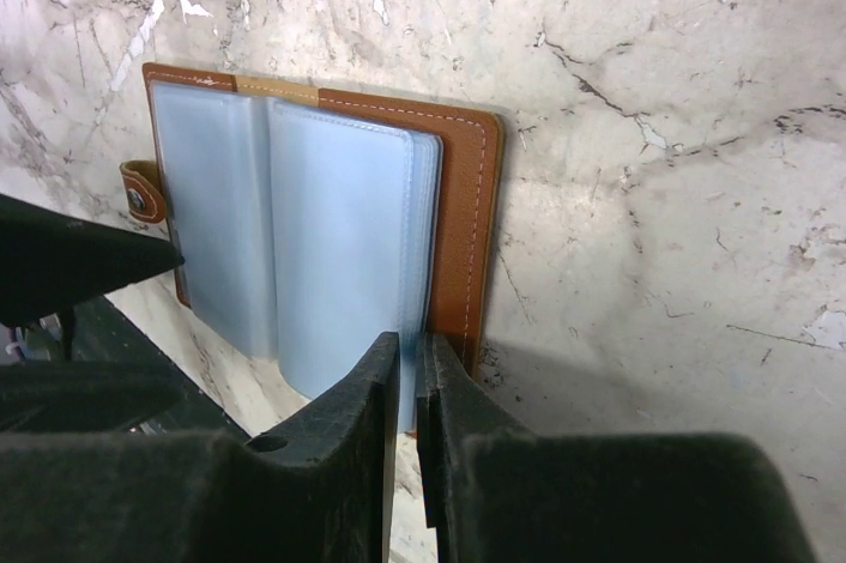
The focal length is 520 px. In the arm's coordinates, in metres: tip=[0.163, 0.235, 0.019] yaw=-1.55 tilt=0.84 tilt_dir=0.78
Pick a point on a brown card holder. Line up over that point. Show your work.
Brown card holder: pixel (467, 128)
Going straight down, the gripper lands at: (431, 332)
Error right in the picture ≈ 0.015 m
Error up in the picture ≈ 0.060 m
Picture right, in the arm's axes = (cos(yaw), sin(yaw)) = (cos(-1.55), sin(-1.55)) = (0.021, -1.000)
Picture up, in the arm's axes = (-sin(yaw), cos(yaw)) = (1.000, 0.021)
Move = error right × picture right + error up × picture up = 0.015 × (0.021, -1.000) + 0.060 × (1.000, 0.021) = (0.060, -0.014) m
New position = tip + move = (0.163, 0.235) + (0.060, -0.014) = (0.223, 0.221) m
Distance to move = √(0.060² + (-0.014)²) = 0.062 m
Already lined up (within 0.02 m)? 0.062 ≥ 0.02, so no
